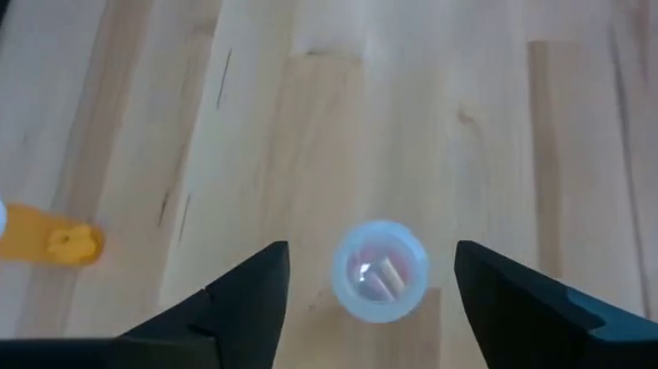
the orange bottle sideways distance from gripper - Left by 140 millimeters
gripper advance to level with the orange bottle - 44 millimeters
